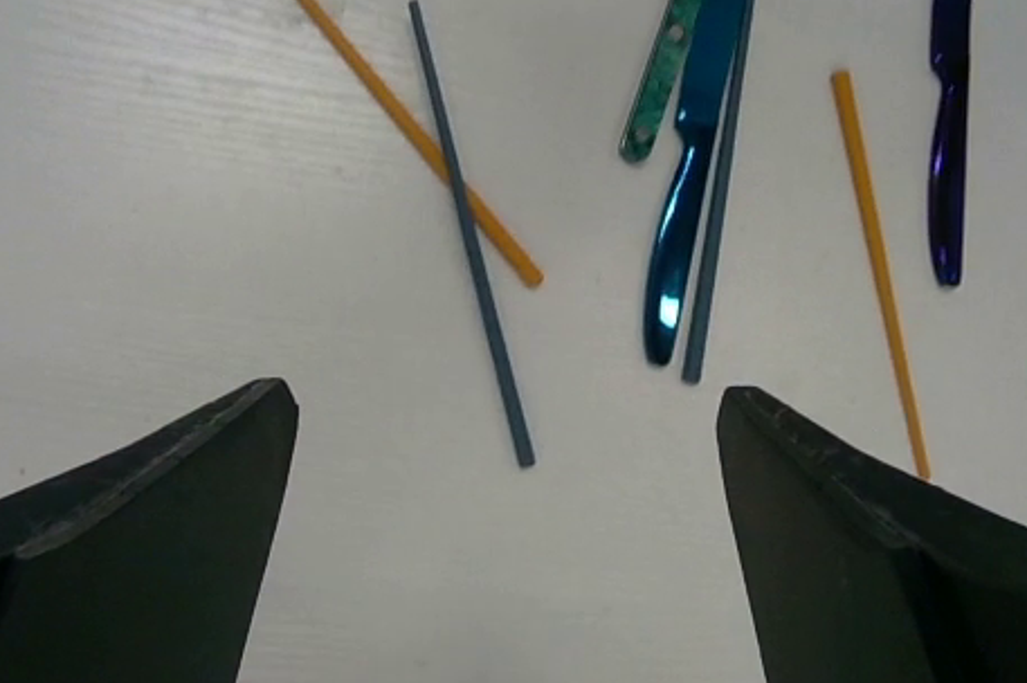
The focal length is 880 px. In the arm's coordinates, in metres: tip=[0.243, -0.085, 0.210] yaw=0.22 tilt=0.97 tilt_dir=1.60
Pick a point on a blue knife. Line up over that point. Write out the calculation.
Blue knife: pixel (711, 57)
Going straight down, the gripper lands at: (392, 376)
Gap right in the picture ≈ 0.130 m
Gap up in the picture ≈ 0.134 m
Picture right, in the arm's axes = (cos(yaw), sin(yaw)) = (cos(0.22), sin(0.22)) = (0.976, 0.218)
Picture up, in the arm's axes = (-sin(yaw), cos(yaw)) = (-0.218, 0.976)
Move = gap right × picture right + gap up × picture up = 0.130 × (0.976, 0.218) + 0.134 × (-0.218, 0.976) = (0.098, 0.159) m
Goal = tip + move = (0.243, -0.085) + (0.098, 0.159) = (0.341, 0.074) m
Length of the move = √(0.098² + 0.159²) = 0.187 m
Lined up before the move (within 0.02 m)? 0.187 ≥ 0.02, so no
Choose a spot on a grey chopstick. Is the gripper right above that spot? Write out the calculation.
Grey chopstick: pixel (416, 12)
Going straight down, the gripper lands at: (392, 376)
Gap right in the picture ≈ 0.007 m
Gap up in the picture ≈ 0.142 m
Picture right, in the arm's axes = (cos(yaw), sin(yaw)) = (cos(0.22), sin(0.22)) = (0.976, 0.218)
Picture up, in the arm's axes = (-sin(yaw), cos(yaw)) = (-0.218, 0.976)
Move = gap right × picture right + gap up × picture up = 0.007 × (0.976, 0.218) + 0.142 × (-0.218, 0.976) = (-0.024, 0.140) m
Goal = tip + move = (0.243, -0.085) + (-0.024, 0.140) = (0.219, 0.055) m
Length of the move = √((-0.024)² + 0.140²) = 0.142 m
Lined up (within 0.02 m)? 0.142 ≥ 0.02, so no
